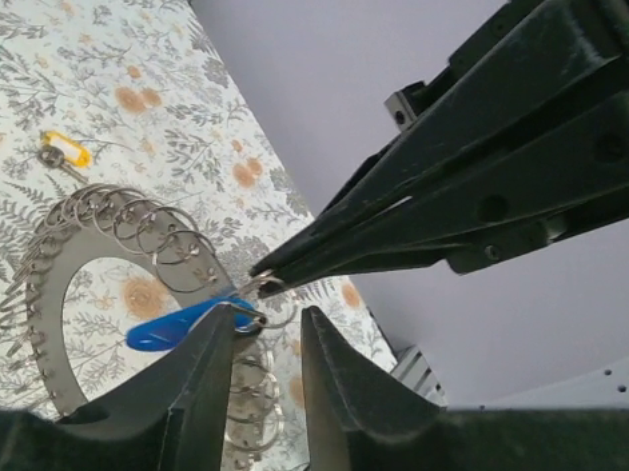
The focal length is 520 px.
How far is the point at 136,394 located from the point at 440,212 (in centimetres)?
10.5

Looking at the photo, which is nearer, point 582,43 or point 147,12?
point 582,43

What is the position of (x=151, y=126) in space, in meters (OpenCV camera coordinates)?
(-0.200, -0.134, 0.628)

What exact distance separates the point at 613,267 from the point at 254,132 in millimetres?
540

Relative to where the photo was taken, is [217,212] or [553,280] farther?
[553,280]

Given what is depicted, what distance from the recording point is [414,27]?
76.5cm

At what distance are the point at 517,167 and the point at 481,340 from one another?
72.5 cm

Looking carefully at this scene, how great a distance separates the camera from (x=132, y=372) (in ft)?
1.465

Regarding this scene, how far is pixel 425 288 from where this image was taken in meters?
0.841

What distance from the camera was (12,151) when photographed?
1.510ft

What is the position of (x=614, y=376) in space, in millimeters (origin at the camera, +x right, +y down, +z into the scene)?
(239, 113, 426)

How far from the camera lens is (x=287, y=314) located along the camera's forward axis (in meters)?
0.651

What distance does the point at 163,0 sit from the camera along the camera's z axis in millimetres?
796

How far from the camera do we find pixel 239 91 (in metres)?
0.911

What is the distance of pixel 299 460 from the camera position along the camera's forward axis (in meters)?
0.547

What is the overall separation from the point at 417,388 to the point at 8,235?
614 mm

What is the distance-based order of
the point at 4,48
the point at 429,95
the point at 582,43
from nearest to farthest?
the point at 582,43 < the point at 429,95 < the point at 4,48

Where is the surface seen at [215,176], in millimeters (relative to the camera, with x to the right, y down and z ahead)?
(-130, -77, 676)

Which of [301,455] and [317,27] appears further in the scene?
[317,27]

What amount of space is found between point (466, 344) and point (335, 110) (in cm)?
42.7

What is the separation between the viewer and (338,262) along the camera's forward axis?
0.169m

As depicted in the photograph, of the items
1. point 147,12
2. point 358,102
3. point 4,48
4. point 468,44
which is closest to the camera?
point 468,44

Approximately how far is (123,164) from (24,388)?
272 mm
